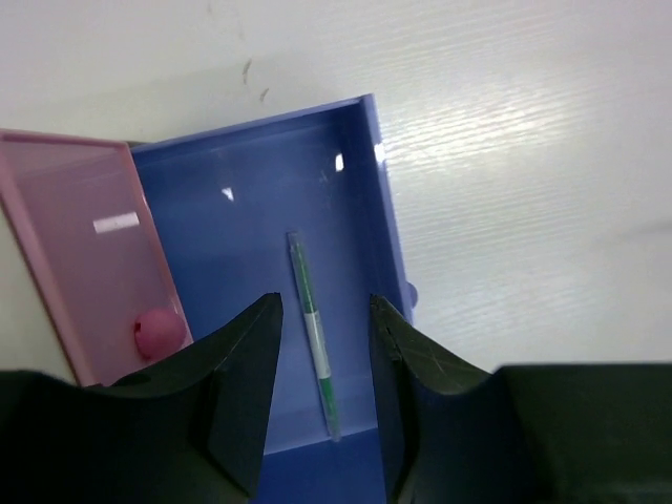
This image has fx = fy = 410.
**Ignoring left-right and up-down, how far ahead of the fingers along the gripper's pointing direction is the green pen (mm)? Reply in plain English.**
In the pointing direction, the distance still to close between the jaws and the green pen is 65 millimetres.

**Is the green pen located on the left relative to the gripper in this image? Return a boolean.**
True

